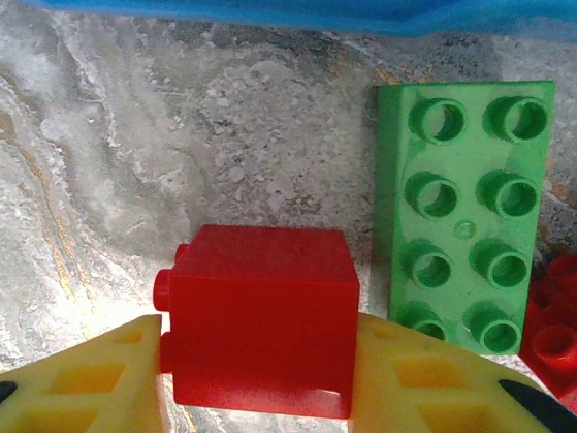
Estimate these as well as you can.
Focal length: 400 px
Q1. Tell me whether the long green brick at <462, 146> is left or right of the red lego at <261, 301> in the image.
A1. right

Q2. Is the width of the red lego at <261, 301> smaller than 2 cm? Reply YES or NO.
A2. NO

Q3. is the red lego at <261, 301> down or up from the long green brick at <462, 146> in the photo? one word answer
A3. down

